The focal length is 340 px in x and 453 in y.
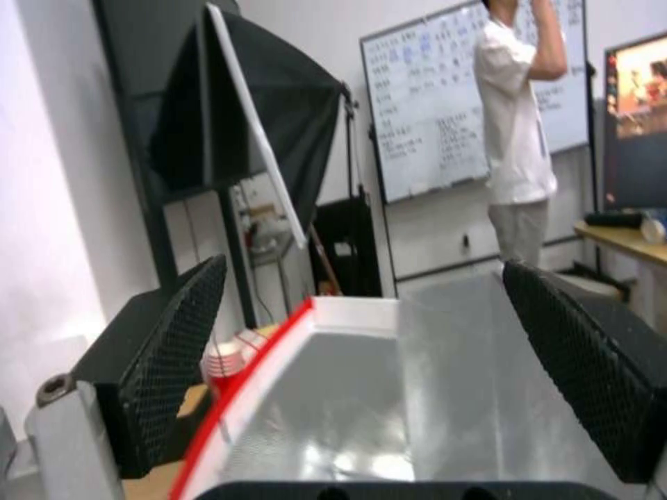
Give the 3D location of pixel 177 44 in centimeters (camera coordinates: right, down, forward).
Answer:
(-44.5, -44.2, 94.8)

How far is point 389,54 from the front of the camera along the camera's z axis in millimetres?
2266

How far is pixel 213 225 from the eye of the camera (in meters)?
1.27

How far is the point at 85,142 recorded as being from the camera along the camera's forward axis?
763 millimetres

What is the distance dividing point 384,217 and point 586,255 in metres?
1.62

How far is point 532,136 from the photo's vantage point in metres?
1.41

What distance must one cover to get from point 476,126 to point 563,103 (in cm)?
65.1

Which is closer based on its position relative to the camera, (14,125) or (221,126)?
(14,125)

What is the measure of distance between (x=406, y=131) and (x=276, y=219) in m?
1.01

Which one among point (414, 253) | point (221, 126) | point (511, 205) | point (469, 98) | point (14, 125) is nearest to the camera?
point (14, 125)

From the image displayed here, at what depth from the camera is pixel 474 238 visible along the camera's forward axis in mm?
2776

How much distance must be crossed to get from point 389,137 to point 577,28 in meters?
1.38

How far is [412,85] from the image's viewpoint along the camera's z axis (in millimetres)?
2292

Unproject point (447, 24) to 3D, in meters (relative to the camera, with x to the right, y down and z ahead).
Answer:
(0.756, -1.133, 2.224)

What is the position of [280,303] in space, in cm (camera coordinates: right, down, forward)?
(-29.4, 21.4, 183.8)

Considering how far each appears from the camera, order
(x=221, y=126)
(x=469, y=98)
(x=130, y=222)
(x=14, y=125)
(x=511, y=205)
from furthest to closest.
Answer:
1. (x=469, y=98)
2. (x=511, y=205)
3. (x=221, y=126)
4. (x=130, y=222)
5. (x=14, y=125)

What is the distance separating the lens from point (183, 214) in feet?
3.56

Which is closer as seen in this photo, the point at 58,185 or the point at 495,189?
the point at 58,185

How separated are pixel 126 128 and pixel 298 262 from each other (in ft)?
5.99

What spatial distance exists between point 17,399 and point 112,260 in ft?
1.05

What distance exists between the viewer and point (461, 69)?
226.7 cm

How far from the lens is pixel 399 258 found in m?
2.83

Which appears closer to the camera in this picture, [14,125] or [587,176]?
[14,125]
